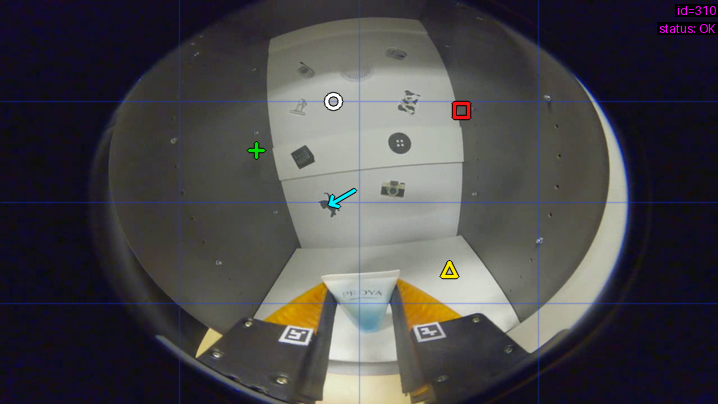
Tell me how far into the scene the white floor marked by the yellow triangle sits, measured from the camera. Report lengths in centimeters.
around 25.0 cm
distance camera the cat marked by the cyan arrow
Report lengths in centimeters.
around 33.7 cm
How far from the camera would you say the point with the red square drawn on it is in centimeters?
around 24.2 cm
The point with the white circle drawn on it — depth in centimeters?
around 26.7 cm
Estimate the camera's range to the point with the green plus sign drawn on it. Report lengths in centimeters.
around 24.7 cm
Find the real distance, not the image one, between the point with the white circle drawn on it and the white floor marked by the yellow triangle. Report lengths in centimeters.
around 37.3 cm
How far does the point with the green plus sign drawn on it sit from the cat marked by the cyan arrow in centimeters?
around 17.5 cm
